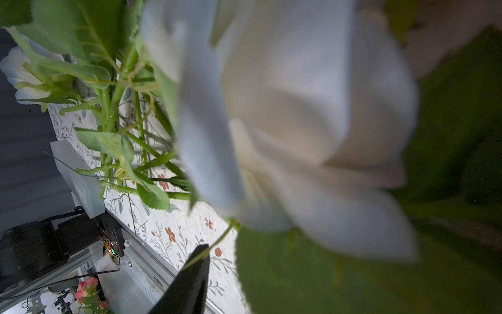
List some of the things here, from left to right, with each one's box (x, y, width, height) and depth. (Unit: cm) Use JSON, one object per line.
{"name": "translucent plastic container", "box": [50, 141, 55, 77], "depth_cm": 32.0}
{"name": "pink artificial flower", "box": [83, 277, 15, 15], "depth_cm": 66.5}

